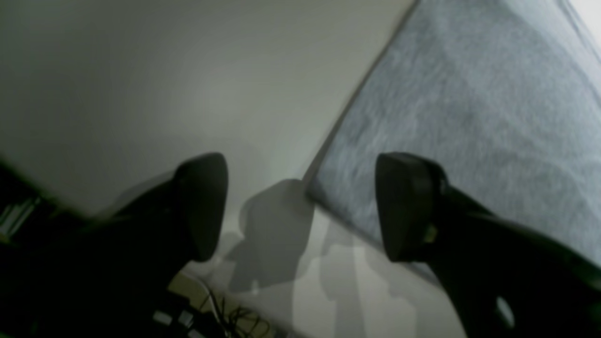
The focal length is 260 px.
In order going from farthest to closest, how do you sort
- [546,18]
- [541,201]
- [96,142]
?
1. [546,18]
2. [541,201]
3. [96,142]

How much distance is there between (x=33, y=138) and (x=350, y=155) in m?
0.165

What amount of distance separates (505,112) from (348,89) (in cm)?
16.7

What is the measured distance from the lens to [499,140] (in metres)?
0.225

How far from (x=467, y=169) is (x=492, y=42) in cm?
14.7

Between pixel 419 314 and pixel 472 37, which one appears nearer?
pixel 419 314

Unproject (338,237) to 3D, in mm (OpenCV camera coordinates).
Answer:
(20, 40, 155)

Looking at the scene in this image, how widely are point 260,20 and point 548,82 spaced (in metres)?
0.309

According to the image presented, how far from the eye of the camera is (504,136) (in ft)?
0.749

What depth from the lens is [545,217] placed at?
8.79 inches

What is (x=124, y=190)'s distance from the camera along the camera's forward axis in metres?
0.123

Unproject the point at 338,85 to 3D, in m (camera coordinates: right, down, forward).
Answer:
(0.023, -0.060, 0.179)

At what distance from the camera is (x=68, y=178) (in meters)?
0.117

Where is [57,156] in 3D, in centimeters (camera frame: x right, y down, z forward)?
(-11.6, -0.7, 11.7)

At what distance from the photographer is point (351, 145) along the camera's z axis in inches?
6.76

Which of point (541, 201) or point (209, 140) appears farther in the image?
point (541, 201)

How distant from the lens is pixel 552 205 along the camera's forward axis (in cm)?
22.9

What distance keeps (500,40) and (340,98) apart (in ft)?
0.688

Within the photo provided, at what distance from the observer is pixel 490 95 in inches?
9.25

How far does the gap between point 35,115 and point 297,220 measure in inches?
5.43

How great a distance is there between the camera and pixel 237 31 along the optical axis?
161mm

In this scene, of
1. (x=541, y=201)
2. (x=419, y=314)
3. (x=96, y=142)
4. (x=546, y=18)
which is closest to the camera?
(x=96, y=142)

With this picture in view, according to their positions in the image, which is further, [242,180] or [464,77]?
[464,77]
